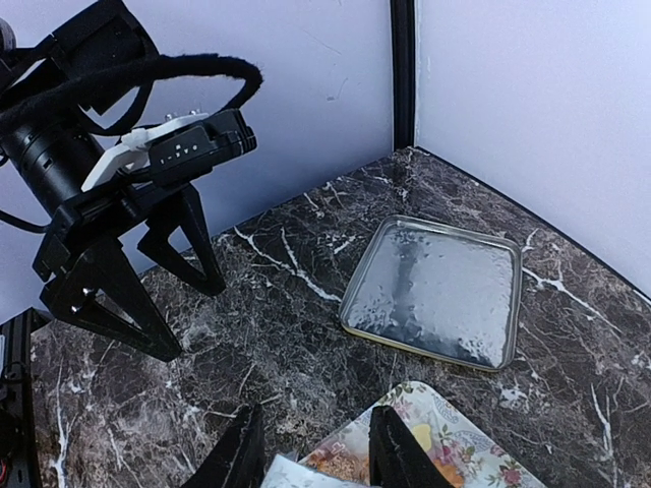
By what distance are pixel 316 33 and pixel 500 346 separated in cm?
47.0

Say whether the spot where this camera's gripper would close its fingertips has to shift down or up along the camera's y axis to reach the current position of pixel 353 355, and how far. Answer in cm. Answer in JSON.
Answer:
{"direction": "down", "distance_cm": 5.6}

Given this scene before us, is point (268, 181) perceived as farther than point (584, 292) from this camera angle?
Yes

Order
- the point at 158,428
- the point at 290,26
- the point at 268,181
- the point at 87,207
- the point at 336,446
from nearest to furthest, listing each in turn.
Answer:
the point at 87,207 → the point at 336,446 → the point at 158,428 → the point at 290,26 → the point at 268,181

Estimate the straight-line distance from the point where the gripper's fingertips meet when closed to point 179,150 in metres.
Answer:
0.131

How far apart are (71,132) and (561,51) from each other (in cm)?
50.5

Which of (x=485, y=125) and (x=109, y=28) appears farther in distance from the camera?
(x=485, y=125)

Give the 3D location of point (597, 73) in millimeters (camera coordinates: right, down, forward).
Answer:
(333, -202, 283)

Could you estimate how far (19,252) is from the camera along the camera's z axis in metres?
0.365

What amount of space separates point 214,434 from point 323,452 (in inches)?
4.15

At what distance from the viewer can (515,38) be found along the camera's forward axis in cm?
35.6

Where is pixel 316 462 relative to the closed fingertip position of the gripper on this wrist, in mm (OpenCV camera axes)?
(0, 123, 149)

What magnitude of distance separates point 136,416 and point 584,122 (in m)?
0.617

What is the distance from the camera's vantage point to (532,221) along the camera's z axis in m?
0.430

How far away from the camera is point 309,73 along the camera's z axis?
47.8 cm

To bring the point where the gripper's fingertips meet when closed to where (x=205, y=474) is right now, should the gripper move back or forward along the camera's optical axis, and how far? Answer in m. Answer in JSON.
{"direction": "back", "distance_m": 0.034}

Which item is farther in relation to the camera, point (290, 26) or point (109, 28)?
point (290, 26)

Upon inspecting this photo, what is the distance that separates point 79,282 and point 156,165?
0.233 ft

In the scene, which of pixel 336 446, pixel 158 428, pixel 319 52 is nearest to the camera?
pixel 336 446

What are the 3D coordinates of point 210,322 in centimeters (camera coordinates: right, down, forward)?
(-11.9, 8.8, 37.3)

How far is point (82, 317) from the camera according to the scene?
0.165 metres

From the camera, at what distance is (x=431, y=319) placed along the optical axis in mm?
340

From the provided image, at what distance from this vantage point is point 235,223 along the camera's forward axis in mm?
549

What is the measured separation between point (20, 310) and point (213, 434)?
1.309 feet

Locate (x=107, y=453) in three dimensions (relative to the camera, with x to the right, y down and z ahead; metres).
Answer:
(-0.208, 0.209, 0.261)

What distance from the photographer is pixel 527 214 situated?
1.442 feet

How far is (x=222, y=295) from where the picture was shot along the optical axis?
40.1 cm
